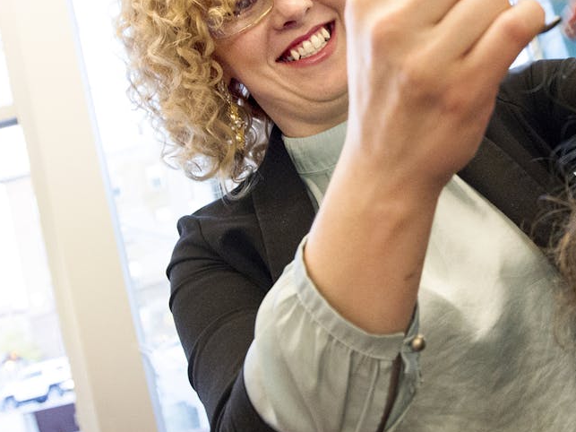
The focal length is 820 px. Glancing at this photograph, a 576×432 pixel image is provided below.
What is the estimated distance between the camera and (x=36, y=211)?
209 cm

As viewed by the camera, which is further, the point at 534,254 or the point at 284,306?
the point at 534,254

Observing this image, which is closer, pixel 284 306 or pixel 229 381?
pixel 284 306

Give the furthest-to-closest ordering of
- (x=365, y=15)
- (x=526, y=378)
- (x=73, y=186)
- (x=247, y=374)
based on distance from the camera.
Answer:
(x=73, y=186) > (x=526, y=378) > (x=247, y=374) > (x=365, y=15)

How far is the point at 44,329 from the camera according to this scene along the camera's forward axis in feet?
7.53

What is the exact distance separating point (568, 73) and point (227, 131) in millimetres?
434

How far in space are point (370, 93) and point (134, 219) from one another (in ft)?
5.40

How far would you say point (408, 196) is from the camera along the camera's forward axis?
0.52 metres

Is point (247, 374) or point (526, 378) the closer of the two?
point (247, 374)

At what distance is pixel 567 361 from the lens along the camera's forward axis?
0.87 meters

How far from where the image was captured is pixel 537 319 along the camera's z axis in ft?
2.87

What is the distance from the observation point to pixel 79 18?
6.69 ft

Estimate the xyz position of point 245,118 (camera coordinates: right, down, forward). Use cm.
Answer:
(-5, -13, 109)

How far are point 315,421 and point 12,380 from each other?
193cm

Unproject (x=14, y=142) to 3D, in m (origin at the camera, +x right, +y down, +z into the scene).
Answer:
(-0.65, -0.18, 2.07)

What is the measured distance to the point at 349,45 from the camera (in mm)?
529

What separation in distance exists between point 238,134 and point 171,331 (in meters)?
1.16

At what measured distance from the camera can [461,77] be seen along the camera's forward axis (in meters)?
0.48

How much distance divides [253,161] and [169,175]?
116 centimetres

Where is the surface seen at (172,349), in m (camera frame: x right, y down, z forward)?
(-0.28, 0.32, 2.09)

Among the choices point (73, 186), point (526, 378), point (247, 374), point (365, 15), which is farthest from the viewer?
point (73, 186)

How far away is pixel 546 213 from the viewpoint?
2.88 ft

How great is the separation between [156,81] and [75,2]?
107 centimetres
